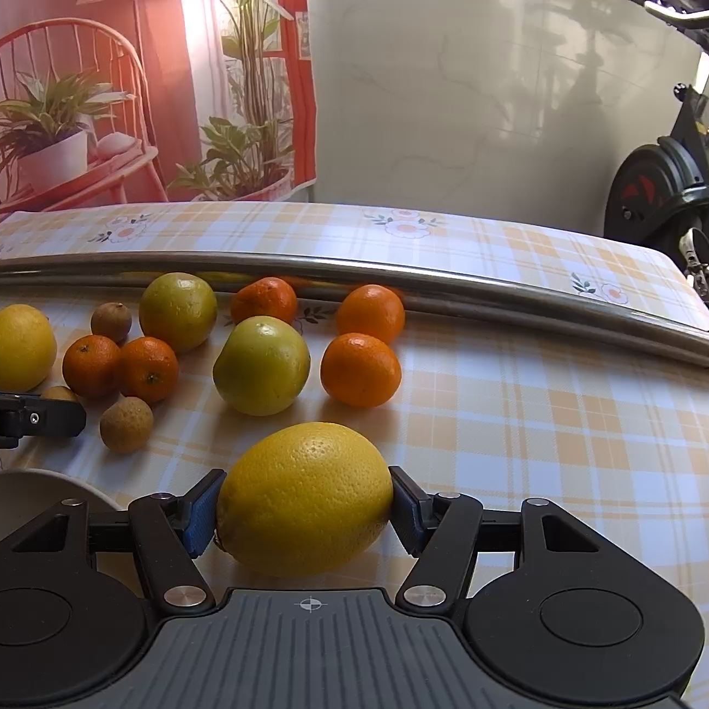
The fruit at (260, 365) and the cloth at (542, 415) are 6 inches apart.
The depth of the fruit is 7 inches.
